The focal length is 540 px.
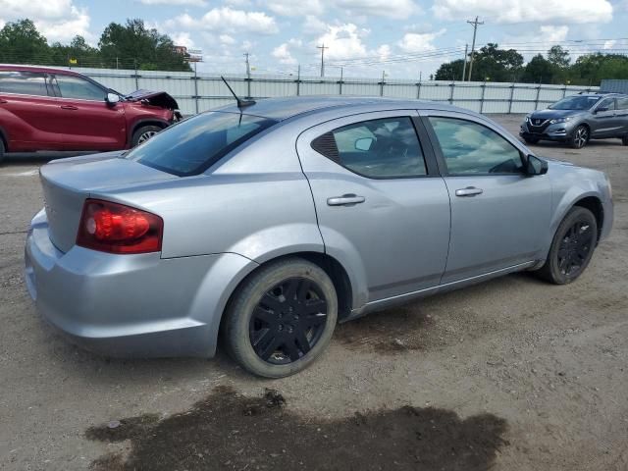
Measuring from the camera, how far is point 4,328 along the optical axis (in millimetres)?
3596

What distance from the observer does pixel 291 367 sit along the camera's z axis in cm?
311

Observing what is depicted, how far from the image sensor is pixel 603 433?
2.70 m

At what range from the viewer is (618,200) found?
8.44m

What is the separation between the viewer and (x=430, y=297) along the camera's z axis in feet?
14.2

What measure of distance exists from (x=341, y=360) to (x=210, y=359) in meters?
0.81

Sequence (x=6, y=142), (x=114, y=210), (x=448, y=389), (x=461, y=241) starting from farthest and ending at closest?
(x=6, y=142) → (x=461, y=241) → (x=448, y=389) → (x=114, y=210)

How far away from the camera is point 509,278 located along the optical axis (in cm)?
482

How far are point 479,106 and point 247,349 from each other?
32258 millimetres

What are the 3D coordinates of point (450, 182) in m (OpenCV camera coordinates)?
(0.90, -0.35, 3.57)

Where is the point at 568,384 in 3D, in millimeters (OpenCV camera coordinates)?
(1471, 859, 3125)

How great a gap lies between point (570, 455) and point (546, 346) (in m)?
1.12

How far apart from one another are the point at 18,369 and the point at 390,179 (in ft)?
8.08

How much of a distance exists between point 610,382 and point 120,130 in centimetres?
954

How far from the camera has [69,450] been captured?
8.15 feet

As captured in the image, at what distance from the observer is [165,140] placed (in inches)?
141

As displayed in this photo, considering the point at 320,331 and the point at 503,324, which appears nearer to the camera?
the point at 320,331

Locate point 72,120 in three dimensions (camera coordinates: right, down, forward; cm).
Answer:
(-445, -212, 995)

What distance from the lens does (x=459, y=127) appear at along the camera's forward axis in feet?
12.3

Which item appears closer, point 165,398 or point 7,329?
point 165,398

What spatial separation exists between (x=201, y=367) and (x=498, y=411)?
1689 millimetres

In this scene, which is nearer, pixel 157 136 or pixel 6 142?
pixel 157 136

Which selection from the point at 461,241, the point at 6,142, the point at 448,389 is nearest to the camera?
the point at 448,389
